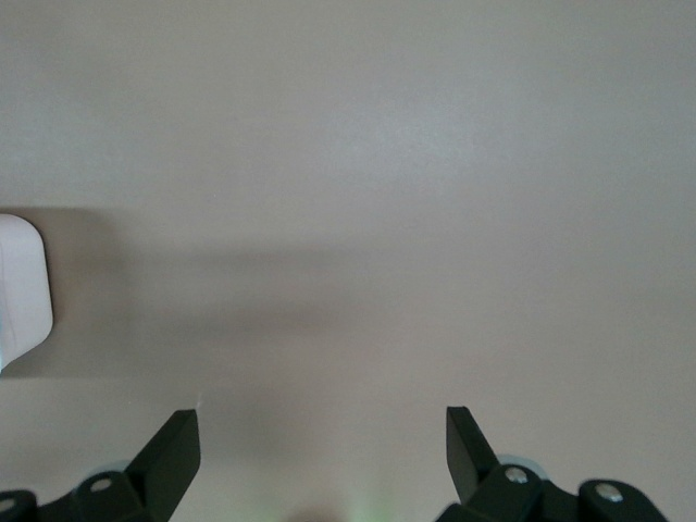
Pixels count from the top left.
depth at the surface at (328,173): 58.5 cm
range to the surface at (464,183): 58.8 cm
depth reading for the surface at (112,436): 65.9 cm
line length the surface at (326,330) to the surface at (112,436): 38.4 cm
